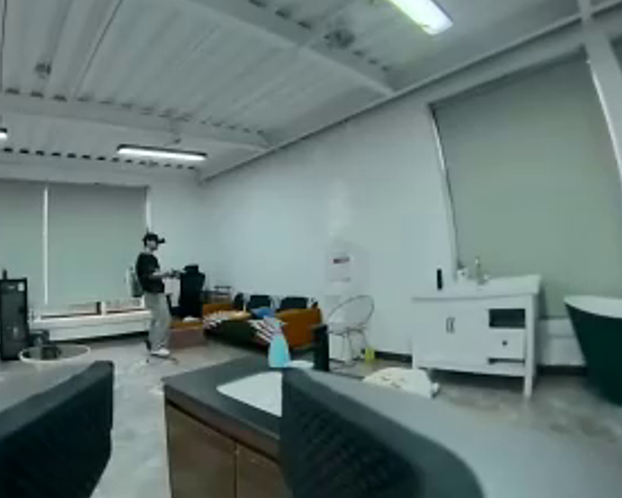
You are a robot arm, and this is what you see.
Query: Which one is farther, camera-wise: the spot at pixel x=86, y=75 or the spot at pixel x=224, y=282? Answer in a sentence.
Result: Between the spot at pixel x=224, y=282 and the spot at pixel x=86, y=75, the one that lies farther from the camera is the spot at pixel x=224, y=282.
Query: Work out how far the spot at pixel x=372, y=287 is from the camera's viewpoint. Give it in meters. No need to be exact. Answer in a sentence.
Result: From the viewpoint of this photo, the spot at pixel x=372, y=287 is 3.8 meters away.
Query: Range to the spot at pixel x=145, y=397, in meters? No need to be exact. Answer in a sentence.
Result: The spot at pixel x=145, y=397 lies at roughly 2.6 meters from the camera.
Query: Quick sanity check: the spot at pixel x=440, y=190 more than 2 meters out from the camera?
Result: yes
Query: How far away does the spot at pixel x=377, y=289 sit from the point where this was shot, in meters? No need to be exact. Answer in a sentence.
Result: The camera is separated from the spot at pixel x=377, y=289 by 3.8 meters.
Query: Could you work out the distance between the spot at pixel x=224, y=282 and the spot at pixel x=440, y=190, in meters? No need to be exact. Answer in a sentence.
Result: Measured point to point, the spot at pixel x=224, y=282 and the spot at pixel x=440, y=190 are 3.5 meters apart.
